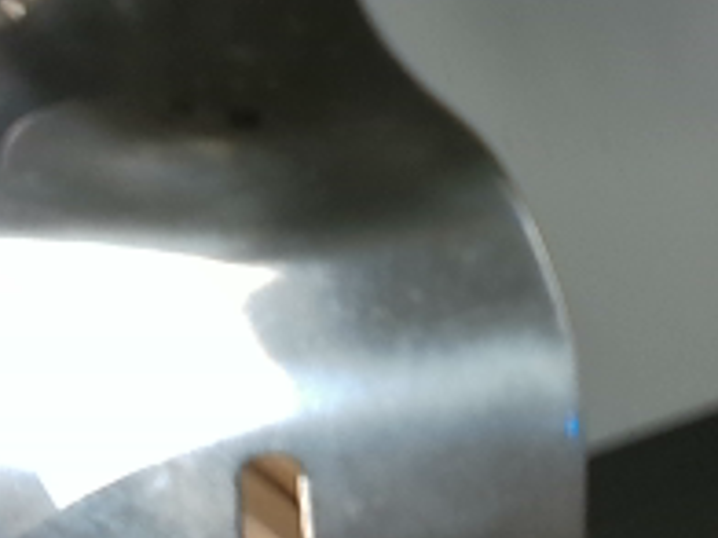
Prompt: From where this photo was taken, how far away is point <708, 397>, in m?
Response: 0.290

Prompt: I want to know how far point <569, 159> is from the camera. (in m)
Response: 0.220

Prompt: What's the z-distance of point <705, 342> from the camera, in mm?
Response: 270

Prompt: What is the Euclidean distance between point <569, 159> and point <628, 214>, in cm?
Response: 2.2

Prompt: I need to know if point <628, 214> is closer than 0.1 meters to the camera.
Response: no

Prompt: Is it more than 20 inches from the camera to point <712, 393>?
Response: no

